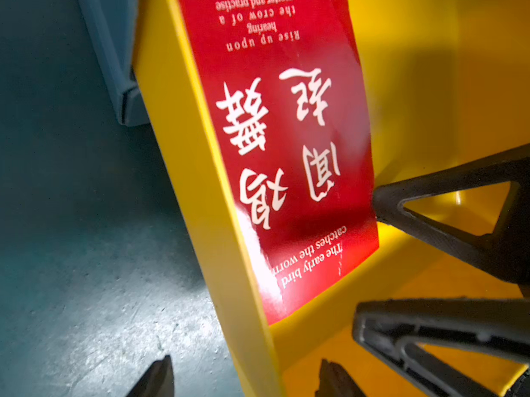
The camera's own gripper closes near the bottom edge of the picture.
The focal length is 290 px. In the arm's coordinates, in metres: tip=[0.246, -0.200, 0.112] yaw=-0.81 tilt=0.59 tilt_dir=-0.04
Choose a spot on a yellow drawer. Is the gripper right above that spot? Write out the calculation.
Yellow drawer: pixel (419, 79)
Going straight down, the gripper lands at: (248, 379)
Offset right in the picture ≈ 0.119 m
Offset up in the picture ≈ 0.116 m
Picture right, in the arm's axes = (cos(yaw), sin(yaw)) = (cos(-0.81), sin(-0.81)) = (0.689, -0.724)
Picture up, in the arm's axes = (-sin(yaw), cos(yaw)) = (0.724, 0.689)
Move = offset right × picture right + offset up × picture up = 0.119 × (0.689, -0.724) + 0.116 × (0.724, 0.689) = (0.166, -0.006) m
Goal = tip + move = (0.246, -0.200) + (0.166, -0.006) = (0.412, -0.206) m
Distance to move = √(0.166² + (-0.006)²) = 0.166 m
Lined up (within 0.02 m)? 0.166 ≥ 0.02, so no
